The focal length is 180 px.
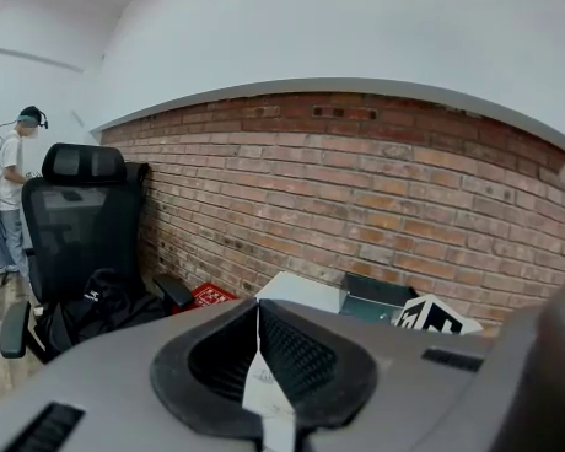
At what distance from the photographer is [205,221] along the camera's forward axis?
0.882 m

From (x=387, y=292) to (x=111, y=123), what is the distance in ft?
7.090

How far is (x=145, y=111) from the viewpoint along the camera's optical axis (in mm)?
835

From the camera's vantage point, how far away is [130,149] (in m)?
1.116

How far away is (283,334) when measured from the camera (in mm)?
89

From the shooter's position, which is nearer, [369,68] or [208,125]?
[369,68]

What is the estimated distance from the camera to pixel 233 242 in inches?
32.75

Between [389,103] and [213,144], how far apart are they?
0.769 metres

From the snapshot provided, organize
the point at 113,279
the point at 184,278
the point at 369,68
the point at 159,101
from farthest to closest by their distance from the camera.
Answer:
1. the point at 184,278
2. the point at 159,101
3. the point at 113,279
4. the point at 369,68

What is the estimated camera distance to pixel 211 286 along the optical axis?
88.0 centimetres

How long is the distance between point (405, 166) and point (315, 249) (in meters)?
0.429

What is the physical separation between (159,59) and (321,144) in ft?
3.627

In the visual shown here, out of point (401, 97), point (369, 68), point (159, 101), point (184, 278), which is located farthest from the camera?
point (184, 278)

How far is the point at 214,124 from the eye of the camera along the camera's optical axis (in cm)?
78.7

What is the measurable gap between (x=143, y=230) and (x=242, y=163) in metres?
0.977

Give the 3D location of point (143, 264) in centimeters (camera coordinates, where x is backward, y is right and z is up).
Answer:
(-120.2, -107.1, -32.8)

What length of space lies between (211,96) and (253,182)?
0.443 meters

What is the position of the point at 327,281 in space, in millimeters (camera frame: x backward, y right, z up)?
(-698, 172, -213)

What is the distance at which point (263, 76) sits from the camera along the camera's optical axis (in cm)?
51.8

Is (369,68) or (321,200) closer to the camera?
(369,68)

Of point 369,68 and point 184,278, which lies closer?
point 369,68

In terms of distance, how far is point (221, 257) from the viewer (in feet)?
2.859

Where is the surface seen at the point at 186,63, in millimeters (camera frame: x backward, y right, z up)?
(-626, -451, 794)
